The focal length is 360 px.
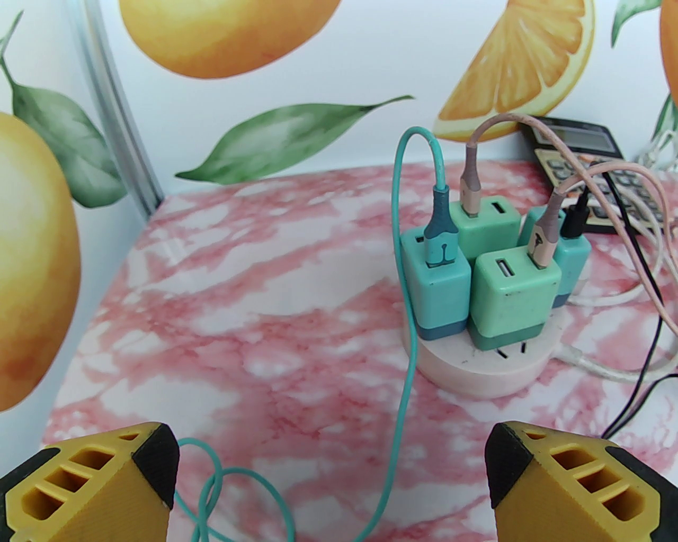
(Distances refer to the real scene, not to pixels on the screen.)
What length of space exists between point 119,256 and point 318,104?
12.22 inches

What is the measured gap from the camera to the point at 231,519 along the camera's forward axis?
147mm

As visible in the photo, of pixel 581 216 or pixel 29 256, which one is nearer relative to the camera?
pixel 581 216

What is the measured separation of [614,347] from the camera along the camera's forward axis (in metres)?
0.175

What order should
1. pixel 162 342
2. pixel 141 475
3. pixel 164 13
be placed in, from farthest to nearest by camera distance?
pixel 164 13 > pixel 162 342 > pixel 141 475

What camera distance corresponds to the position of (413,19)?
297mm

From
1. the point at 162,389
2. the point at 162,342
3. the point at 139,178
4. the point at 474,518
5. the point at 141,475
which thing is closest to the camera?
the point at 141,475

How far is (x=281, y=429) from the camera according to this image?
186 millimetres

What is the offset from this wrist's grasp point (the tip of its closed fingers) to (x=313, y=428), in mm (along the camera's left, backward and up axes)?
(3, -92, -40)

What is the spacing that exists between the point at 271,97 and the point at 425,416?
36.0 centimetres

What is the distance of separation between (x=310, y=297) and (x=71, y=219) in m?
0.295

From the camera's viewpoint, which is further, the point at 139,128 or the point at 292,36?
the point at 139,128

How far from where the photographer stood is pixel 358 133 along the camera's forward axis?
0.398m

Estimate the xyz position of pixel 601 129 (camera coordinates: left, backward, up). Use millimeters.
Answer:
(-353, -323, 184)

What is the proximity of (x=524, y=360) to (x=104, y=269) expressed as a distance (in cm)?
43.4

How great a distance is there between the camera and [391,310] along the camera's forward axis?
0.236 meters

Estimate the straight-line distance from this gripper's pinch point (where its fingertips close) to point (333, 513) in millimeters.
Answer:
92

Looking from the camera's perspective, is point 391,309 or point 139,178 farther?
point 139,178

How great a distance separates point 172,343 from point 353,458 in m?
0.156

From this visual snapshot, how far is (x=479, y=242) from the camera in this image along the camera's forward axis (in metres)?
0.170

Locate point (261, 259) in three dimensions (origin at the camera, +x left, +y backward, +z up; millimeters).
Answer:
(56, -297, 11)

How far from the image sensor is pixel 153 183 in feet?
1.465

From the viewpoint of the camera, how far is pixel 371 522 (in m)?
0.139

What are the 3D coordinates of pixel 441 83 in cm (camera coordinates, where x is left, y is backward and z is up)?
(-12.7, -34.5, 21.2)

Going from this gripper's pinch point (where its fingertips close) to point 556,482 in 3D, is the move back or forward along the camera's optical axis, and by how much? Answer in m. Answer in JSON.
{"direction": "back", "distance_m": 0.038}

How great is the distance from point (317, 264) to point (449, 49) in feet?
0.916

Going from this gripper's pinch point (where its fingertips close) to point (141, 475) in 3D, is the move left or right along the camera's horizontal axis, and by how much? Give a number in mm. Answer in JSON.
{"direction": "left", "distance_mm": 43}
